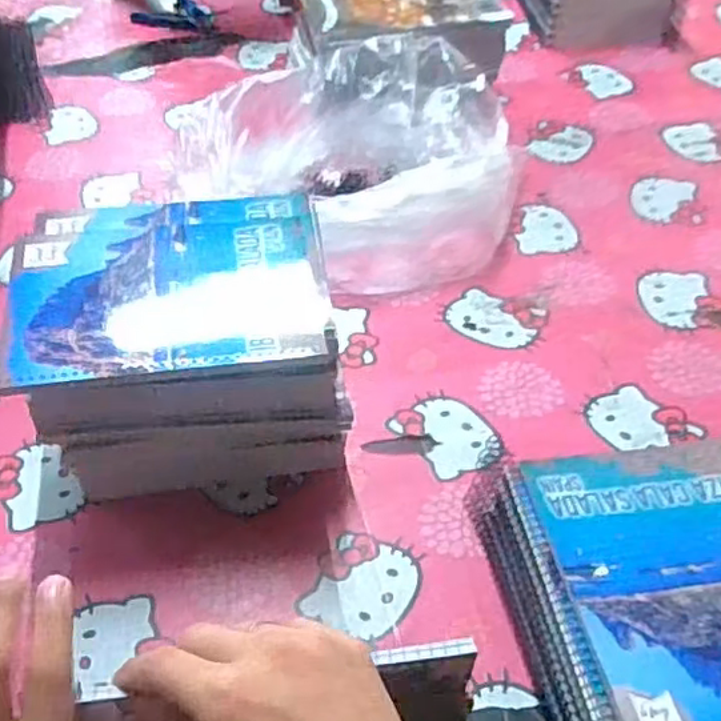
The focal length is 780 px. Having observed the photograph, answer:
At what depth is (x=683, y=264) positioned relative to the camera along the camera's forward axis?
797 mm

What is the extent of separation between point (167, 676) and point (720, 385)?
556mm

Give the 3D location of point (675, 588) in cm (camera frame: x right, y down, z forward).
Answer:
(18.1, 13.4, 46.1)

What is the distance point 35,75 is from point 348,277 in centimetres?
55.0

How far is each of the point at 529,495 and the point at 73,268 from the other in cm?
33.4

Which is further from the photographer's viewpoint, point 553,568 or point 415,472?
point 415,472

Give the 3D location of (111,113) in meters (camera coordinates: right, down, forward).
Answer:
(-0.301, -0.288, 0.959)

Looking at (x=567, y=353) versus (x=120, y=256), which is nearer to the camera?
(x=120, y=256)

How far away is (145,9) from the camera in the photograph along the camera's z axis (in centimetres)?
115.2

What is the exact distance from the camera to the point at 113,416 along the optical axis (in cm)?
50.7

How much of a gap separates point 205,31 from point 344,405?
781 mm

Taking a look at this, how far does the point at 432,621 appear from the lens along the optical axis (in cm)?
51.3

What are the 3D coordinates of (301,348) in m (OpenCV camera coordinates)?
(-0.036, -0.005, 0.471)

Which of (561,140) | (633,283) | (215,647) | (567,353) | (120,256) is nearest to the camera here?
(215,647)

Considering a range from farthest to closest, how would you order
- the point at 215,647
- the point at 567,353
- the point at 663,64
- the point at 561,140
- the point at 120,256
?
the point at 663,64 → the point at 561,140 → the point at 567,353 → the point at 120,256 → the point at 215,647

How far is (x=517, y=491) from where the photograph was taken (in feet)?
1.669

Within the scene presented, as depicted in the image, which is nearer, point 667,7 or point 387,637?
point 387,637

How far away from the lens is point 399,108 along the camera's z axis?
82.8 cm

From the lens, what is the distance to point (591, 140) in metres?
0.950

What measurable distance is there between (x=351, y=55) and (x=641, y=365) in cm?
40.9

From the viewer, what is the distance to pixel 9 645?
0.298m

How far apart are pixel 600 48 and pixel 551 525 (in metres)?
0.815

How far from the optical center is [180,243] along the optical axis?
547 millimetres
